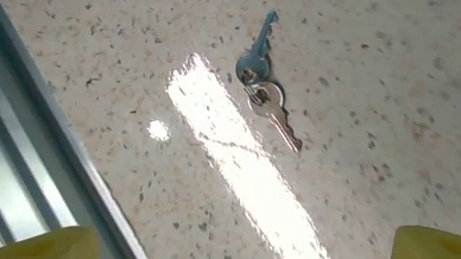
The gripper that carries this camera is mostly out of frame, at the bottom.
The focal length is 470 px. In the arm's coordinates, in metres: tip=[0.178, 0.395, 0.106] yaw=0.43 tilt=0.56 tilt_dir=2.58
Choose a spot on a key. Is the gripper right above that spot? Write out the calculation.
Key: at (275, 115)
Spot straight below the gripper: (321, 166)
Error right in the image: about -0.018 m
Error up in the image: about 0.019 m
Image right, in the arm's axes = (cos(yaw), sin(yaw)) = (cos(0.43), sin(0.43)) = (0.909, 0.417)
Image up, in the arm's axes = (-sin(yaw), cos(yaw)) = (-0.417, 0.909)
Move = error right * image right + error up * image up = -0.018 * (0.909, 0.417) + 0.019 * (-0.417, 0.909) = (-0.024, 0.010) m
New position = tip + move = (0.178, 0.395) + (-0.024, 0.010) = (0.154, 0.405) m
Length of the move = sqrt((-0.024)^2 + 0.010^2) = 0.026 m
Lined up (within 0.02 m)? 0.026 >= 0.02, so no
